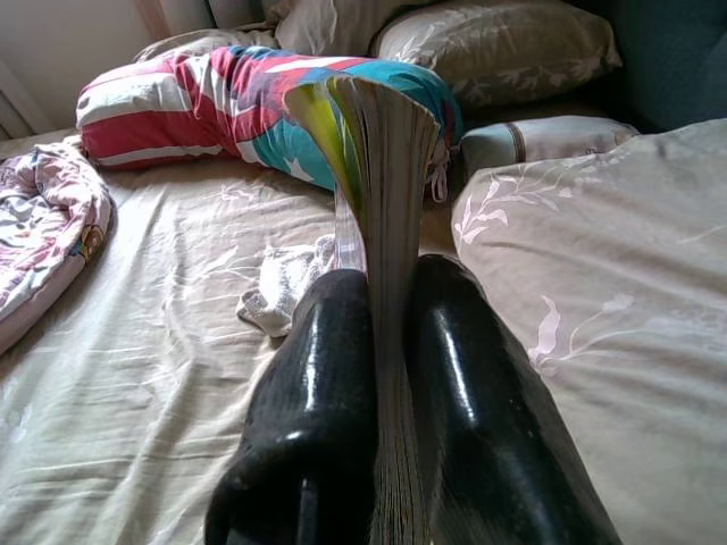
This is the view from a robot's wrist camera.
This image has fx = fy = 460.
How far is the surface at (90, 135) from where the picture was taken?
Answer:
About 94.1 cm.
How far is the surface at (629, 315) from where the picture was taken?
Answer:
About 35.2 cm.
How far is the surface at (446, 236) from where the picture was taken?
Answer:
About 62.3 cm.
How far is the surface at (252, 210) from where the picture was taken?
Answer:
About 78.0 cm.
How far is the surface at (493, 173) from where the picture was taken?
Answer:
About 55.6 cm.
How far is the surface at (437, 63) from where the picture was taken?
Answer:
About 75.7 cm.
